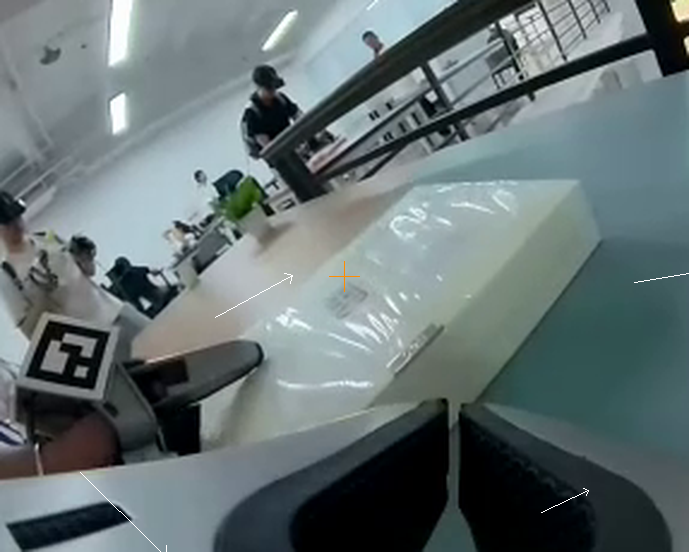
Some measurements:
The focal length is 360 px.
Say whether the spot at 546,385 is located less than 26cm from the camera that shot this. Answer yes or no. Yes
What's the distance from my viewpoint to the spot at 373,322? 22.2cm
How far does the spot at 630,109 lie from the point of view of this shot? 35.0cm
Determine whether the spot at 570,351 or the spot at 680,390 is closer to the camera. The spot at 680,390
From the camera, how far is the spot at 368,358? 19.9cm
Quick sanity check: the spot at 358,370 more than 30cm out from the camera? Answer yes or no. No
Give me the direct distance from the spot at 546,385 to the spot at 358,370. 10.3cm
